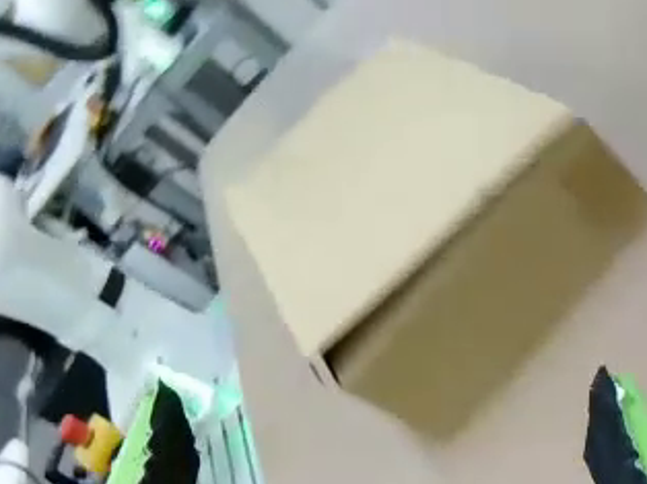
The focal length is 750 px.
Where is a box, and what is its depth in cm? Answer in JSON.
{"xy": [441, 209], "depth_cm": 37.7}
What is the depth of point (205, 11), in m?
2.343
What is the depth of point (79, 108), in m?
2.576
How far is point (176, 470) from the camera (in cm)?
13.1
